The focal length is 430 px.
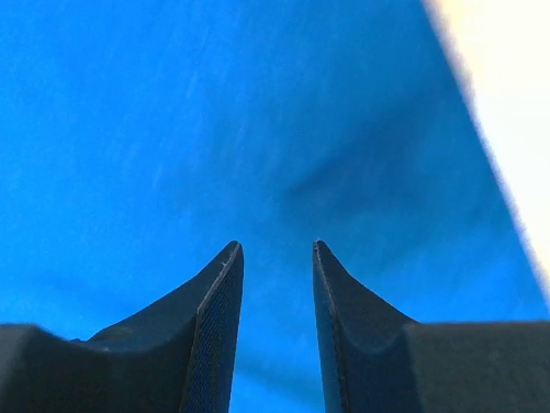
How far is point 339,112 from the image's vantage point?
149 millimetres

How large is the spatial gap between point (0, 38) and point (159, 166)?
78mm

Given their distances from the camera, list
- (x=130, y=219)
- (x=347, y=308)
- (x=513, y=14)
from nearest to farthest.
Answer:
(x=347, y=308) < (x=513, y=14) < (x=130, y=219)

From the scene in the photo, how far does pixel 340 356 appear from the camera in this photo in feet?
0.204

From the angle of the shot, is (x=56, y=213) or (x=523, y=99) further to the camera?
(x=56, y=213)

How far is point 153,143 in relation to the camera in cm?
17.2

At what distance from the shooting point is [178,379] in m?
0.067

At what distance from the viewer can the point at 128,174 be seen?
181mm

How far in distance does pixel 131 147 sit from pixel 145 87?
0.087 ft

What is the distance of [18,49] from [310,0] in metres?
0.116

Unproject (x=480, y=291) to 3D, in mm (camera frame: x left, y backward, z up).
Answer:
(-80, -165, -33)

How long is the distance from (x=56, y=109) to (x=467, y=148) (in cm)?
15.9

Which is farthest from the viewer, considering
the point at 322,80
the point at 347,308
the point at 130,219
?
the point at 130,219

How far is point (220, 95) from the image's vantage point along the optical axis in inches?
6.17

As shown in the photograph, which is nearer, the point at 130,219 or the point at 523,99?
the point at 523,99

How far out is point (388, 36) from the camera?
0.134 meters

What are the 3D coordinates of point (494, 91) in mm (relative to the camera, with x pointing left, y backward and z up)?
(-70, -133, 37)

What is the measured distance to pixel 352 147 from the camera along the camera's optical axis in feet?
0.502

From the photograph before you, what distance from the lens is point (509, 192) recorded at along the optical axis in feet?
0.478

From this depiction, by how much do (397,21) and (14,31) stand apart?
142 mm

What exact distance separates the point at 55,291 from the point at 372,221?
0.163 meters

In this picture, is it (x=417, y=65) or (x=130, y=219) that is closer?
(x=417, y=65)

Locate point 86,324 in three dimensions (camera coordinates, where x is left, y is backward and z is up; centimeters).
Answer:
(9.7, -22.7, -6.1)
